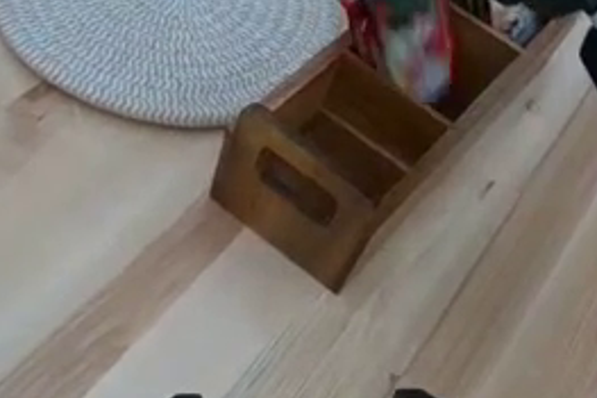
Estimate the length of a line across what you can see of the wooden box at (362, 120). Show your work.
Physical size ≈ 7.7 cm
Edge pixels: (305, 69), (426, 176)
Size in the image = √((426 - 305)² + (176 - 69)²) = 162 px
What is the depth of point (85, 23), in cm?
38.9
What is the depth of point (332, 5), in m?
0.431
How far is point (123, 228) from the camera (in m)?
0.340
